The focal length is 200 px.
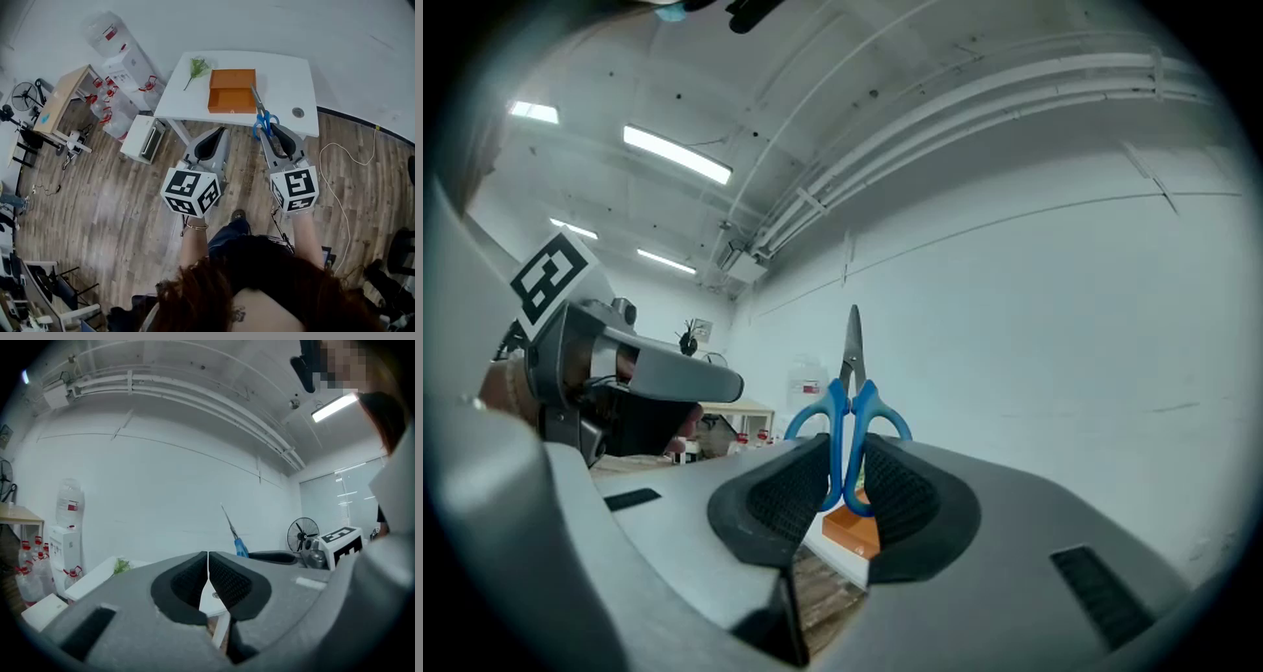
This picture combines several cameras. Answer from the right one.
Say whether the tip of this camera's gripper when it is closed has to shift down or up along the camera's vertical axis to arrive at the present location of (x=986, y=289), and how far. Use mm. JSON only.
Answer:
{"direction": "up", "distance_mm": 311}

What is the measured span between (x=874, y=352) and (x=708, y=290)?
5.031 meters

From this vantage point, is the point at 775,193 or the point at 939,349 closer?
the point at 939,349

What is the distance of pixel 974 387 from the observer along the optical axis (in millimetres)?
884

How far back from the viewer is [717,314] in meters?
4.689

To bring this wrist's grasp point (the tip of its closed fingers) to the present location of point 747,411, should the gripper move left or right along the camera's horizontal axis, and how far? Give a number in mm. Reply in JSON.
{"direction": "left", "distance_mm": 1037}

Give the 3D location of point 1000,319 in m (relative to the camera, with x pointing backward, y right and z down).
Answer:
(-0.867, 0.794, -0.085)

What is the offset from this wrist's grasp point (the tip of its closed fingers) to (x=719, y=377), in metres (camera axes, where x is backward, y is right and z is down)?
(-0.021, -0.083, -0.023)

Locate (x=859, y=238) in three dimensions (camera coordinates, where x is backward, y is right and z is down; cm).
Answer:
(-189.2, 14.4, -99.5)

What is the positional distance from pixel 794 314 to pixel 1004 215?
7.390 ft

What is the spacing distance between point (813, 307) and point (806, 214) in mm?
1005

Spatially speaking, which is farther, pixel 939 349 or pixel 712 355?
pixel 712 355

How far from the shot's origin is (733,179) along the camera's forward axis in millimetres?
2107

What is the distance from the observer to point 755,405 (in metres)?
2.352

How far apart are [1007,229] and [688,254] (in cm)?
511.0

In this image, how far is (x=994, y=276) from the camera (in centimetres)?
92.5

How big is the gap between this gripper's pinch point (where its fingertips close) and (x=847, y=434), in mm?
1442

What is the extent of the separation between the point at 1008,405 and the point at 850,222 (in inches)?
87.38

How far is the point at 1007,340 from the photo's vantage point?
0.821 meters

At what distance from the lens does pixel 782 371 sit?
230.5 centimetres

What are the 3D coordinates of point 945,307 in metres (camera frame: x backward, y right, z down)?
(-1.101, 0.600, -0.168)

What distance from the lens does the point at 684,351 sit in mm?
2448

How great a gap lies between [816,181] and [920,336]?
5.179 ft

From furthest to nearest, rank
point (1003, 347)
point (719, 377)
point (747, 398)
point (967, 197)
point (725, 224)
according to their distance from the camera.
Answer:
point (747, 398)
point (725, 224)
point (967, 197)
point (1003, 347)
point (719, 377)

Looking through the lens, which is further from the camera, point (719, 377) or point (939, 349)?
point (939, 349)

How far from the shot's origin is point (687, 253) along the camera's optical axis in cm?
338.1

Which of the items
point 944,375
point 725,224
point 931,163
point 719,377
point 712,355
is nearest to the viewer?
point 719,377
